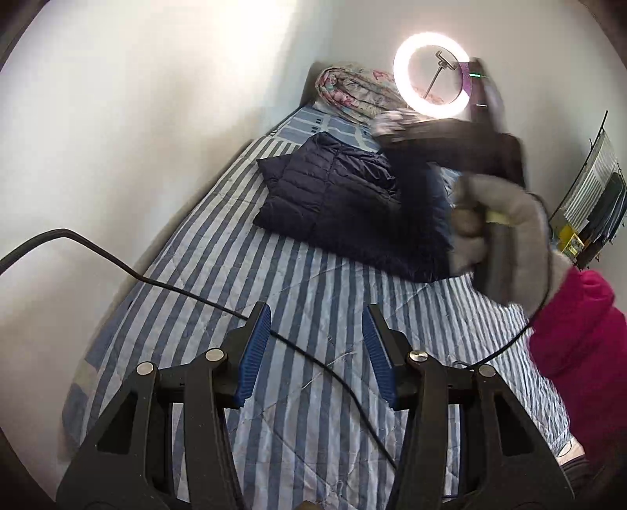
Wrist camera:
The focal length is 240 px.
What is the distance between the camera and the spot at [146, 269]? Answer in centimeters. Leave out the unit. 25.8
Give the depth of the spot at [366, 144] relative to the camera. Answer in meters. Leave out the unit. 0.847
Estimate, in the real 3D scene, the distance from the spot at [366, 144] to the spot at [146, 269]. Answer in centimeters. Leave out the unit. 84.0
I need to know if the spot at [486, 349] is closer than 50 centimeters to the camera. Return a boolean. True
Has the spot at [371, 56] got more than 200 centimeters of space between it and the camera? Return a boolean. False
